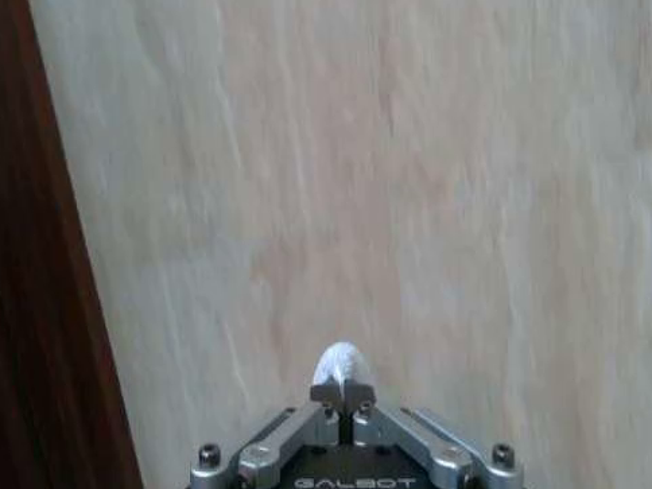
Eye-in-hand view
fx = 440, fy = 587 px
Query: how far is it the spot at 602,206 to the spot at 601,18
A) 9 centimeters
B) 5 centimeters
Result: A)
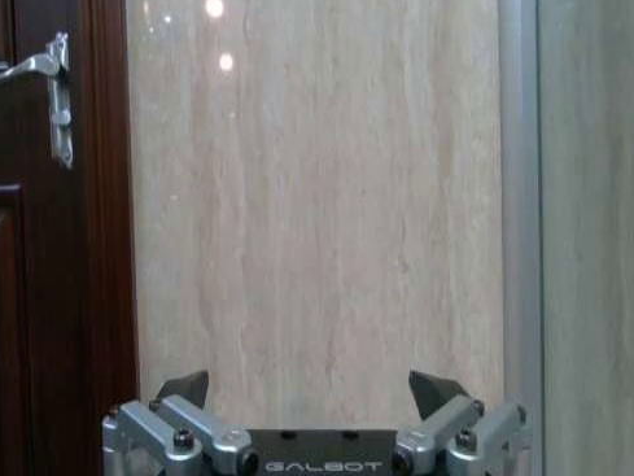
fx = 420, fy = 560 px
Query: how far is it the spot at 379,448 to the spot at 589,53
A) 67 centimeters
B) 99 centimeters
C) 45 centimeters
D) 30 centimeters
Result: A)
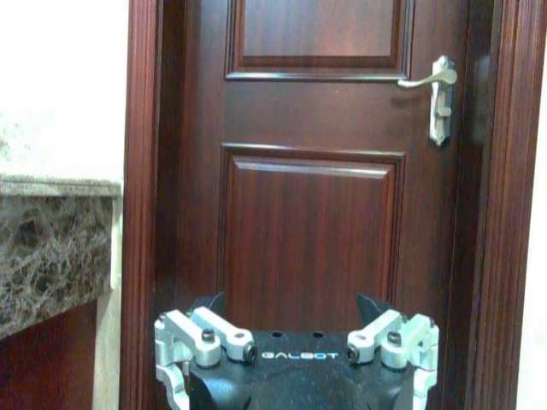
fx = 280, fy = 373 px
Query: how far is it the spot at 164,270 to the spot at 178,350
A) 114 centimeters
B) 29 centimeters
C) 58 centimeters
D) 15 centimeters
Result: C)
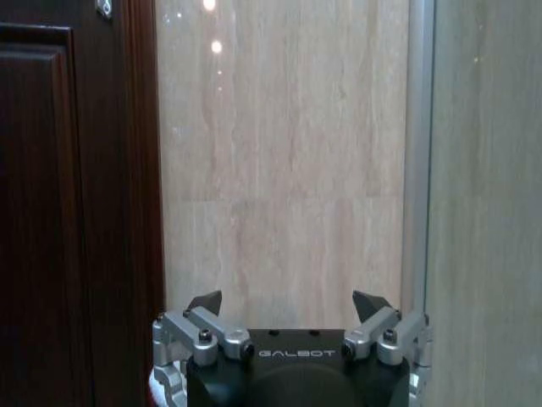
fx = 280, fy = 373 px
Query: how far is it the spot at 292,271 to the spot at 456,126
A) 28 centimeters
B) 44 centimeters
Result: B)
